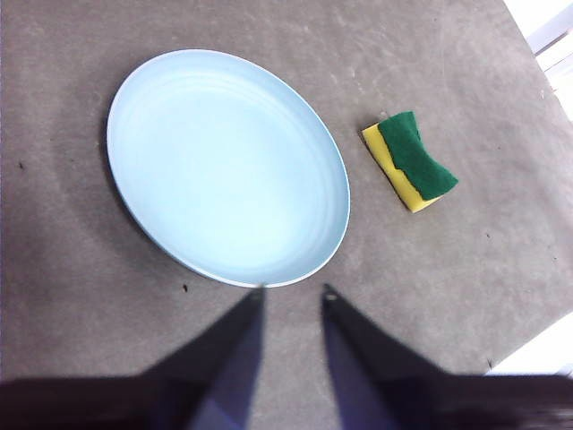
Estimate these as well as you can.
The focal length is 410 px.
Q1. how far sideways is the cloth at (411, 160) from the tool tip
Answer in inches.
A1. right 5.0

Q2. Relative to my gripper, is the plate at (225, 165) on the left or the right?
A2. left

Q3. What is the projected distance from the fingertips to the cloth along the approach direction? Answer in inches.
A3. 12.3

Q4. How far must you still advance to be level with the plate? Answer in inches.
A4. 8.2

